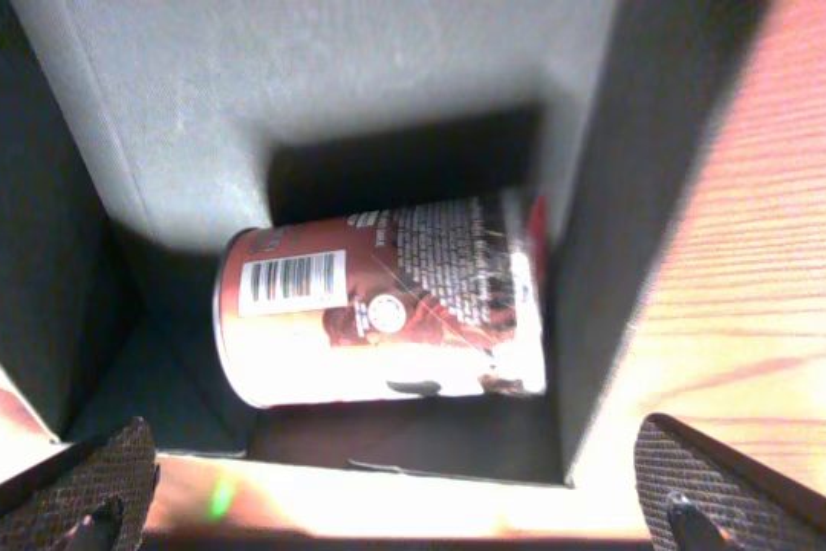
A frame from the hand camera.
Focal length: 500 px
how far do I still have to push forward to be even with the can roughly 61 millimetres
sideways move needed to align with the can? left: 3 millimetres
